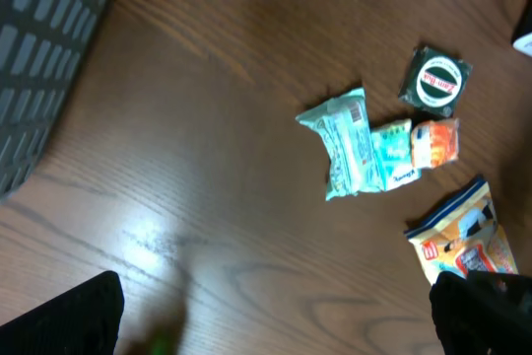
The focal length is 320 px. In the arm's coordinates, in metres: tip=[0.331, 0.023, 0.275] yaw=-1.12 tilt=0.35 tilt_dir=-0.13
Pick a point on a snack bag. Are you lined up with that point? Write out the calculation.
Snack bag: at (459, 242)
Spot straight below the gripper: (224, 166)
Offset right in the picture ≈ 0.306 m
Offset up in the picture ≈ -0.102 m
Picture right, in the arm's axes = (cos(yaw), sin(yaw)) = (cos(-1.12), sin(-1.12)) = (0.436, -0.900)
Picture up, in the arm's axes = (-sin(yaw), cos(yaw)) = (0.900, 0.436)
Move = offset right × picture right + offset up × picture up = 0.306 × (0.436, -0.900) + (-0.102) × (0.900, 0.436) = (0.042, -0.320) m
Target = tip + move = (0.331, 0.023) + (0.042, -0.320) = (0.373, -0.297) m
Distance to move = √(0.042² + (-0.320)²) = 0.323 m
Lined up (within 0.02 m)? 0.323 ≥ 0.02, so no
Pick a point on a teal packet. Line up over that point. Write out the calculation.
Teal packet: at (336, 118)
Spot straight below the gripper: (224, 166)
Offset right in the picture ≈ 0.119 m
Offset up in the picture ≈ 0.056 m
Picture right, in the arm's axes = (cos(yaw), sin(yaw)) = (cos(-1.12), sin(-1.12)) = (0.436, -0.900)
Picture up, in the arm's axes = (-sin(yaw), cos(yaw)) = (0.900, 0.436)
Move = offset right × picture right + offset up × picture up = 0.119 × (0.436, -0.900) + 0.056 × (0.900, 0.436) = (0.102, -0.083) m
Target = tip + move = (0.331, 0.023) + (0.102, -0.083) = (0.433, -0.060) m
Distance to move = √(0.102² + (-0.083)²) = 0.132 m
Already lined up (within 0.02 m)? 0.132 ≥ 0.02, so no
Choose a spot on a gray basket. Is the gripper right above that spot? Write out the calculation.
Gray basket: at (23, 37)
Spot straight below the gripper: (224, 166)
Offset right in the picture ≈ -0.131 m
Offset up in the picture ≈ 0.100 m
Picture right, in the arm's axes = (cos(yaw), sin(yaw)) = (cos(-1.12), sin(-1.12)) = (0.436, -0.900)
Picture up, in the arm's axes = (-sin(yaw), cos(yaw)) = (0.900, 0.436)
Move = offset right × picture right + offset up × picture up = -0.131 × (0.436, -0.900) + 0.100 × (0.900, 0.436) = (0.033, 0.162) m
Target = tip + move = (0.331, 0.023) + (0.033, 0.162) = (0.364, 0.185) m
Distance to move = √(0.033² + 0.162²) = 0.165 m
Lined up (within 0.02 m)? 0.165 ≥ 0.02, so no
